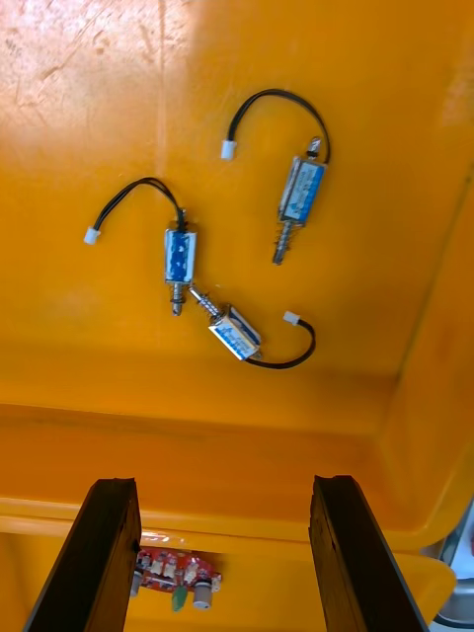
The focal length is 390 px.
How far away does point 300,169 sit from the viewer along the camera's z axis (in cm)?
17.4

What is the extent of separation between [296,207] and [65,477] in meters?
0.20

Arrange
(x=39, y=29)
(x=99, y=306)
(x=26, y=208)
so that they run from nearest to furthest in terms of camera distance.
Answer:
1. (x=39, y=29)
2. (x=26, y=208)
3. (x=99, y=306)

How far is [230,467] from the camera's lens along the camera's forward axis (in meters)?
0.24

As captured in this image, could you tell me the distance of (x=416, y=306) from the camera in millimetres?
220

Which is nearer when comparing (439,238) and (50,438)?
(439,238)

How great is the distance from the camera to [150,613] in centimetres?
37.1

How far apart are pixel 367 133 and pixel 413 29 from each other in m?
0.04

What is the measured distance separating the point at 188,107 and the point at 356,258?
0.374 feet

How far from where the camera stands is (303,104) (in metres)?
0.17

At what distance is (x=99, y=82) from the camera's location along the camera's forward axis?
0.17 m

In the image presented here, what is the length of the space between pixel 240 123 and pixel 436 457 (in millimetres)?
195

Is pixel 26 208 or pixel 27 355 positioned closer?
pixel 26 208

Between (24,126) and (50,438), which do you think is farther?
(50,438)

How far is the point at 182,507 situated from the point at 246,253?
143 millimetres

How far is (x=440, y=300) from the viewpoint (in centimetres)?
20.9

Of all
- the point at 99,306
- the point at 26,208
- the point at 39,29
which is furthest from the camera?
the point at 99,306

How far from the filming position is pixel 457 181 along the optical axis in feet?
0.62

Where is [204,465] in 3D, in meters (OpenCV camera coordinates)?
(-0.014, 0.097, 0.237)

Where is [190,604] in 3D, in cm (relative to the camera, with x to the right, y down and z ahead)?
(-3.6, 28.2, 36.3)

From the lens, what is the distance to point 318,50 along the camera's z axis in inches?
6.61

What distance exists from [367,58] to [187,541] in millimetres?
261

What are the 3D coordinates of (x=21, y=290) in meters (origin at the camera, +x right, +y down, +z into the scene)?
(-0.119, -0.009, 0.223)
